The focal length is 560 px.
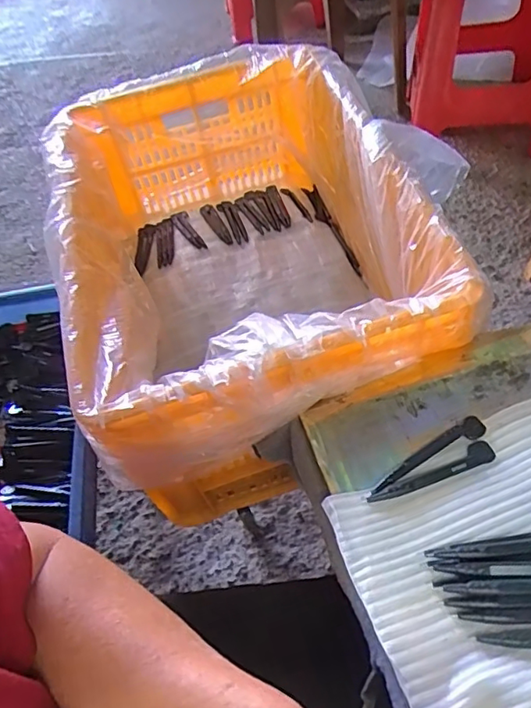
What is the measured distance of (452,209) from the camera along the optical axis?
1265 mm

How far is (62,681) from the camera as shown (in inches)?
10.50

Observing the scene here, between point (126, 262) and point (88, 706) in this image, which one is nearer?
point (88, 706)

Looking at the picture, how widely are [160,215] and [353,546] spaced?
23.50 inches

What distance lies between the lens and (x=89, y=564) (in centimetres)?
30.7

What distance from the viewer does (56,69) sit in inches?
62.79

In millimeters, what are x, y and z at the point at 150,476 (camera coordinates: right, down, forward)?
(-104, 110, 502)

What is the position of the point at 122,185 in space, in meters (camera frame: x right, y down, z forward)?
(-0.188, -0.221, 0.729)

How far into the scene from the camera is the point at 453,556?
34.6cm

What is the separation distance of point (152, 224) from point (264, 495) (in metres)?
0.420

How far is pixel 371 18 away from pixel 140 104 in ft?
3.899

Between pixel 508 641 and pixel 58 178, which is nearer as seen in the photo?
pixel 508 641

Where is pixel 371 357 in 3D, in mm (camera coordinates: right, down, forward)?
(88, 3, 461)

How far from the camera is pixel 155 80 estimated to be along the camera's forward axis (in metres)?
0.680

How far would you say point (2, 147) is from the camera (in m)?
1.536

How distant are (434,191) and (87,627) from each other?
2.256ft

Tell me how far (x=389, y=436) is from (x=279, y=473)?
0.226 meters

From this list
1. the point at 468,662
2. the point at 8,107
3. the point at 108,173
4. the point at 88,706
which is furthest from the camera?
the point at 8,107

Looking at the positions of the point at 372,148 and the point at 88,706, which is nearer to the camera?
the point at 88,706

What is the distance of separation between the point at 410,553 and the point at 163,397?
0.208 meters

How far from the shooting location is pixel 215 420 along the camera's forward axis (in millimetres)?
459

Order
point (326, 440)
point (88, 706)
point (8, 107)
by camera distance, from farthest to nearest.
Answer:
point (8, 107) → point (326, 440) → point (88, 706)

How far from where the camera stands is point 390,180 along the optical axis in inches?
21.07
